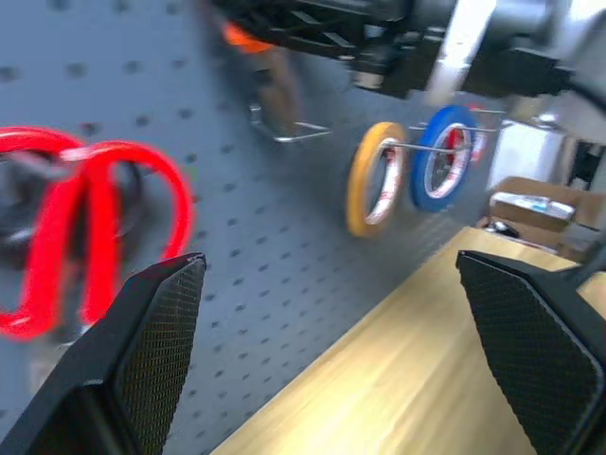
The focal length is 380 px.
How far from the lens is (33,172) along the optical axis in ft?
0.445

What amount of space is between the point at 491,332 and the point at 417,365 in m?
0.325

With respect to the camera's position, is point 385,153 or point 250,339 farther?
point 385,153

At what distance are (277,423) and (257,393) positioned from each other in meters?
0.032

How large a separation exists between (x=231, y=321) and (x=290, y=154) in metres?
0.125

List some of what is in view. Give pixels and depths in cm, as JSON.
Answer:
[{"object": "bare hook", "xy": [289, 133], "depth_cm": 24.6}]

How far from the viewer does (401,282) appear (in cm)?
49.0

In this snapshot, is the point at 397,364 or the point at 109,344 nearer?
the point at 109,344

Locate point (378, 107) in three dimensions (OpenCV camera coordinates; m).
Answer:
(0.064, -0.103, 0.316)

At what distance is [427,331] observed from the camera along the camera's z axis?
1.392 feet

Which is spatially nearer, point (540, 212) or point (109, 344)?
point (109, 344)

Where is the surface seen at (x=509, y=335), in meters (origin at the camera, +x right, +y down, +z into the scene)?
(0.045, 0.023, 0.081)

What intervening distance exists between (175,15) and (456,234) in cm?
54.9

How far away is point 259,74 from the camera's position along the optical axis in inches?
8.39

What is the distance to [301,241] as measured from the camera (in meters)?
0.295

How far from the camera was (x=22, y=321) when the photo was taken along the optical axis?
14.7 cm

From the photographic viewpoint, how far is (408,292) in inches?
18.93

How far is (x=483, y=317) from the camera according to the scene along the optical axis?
9.3 centimetres
